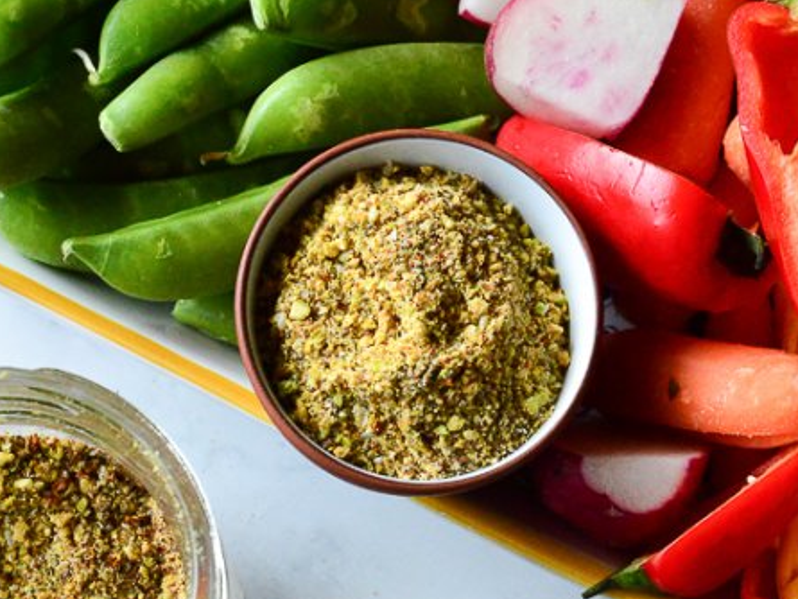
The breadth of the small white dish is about 6.6 cm.
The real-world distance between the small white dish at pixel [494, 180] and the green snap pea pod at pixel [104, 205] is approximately 7.5 cm.
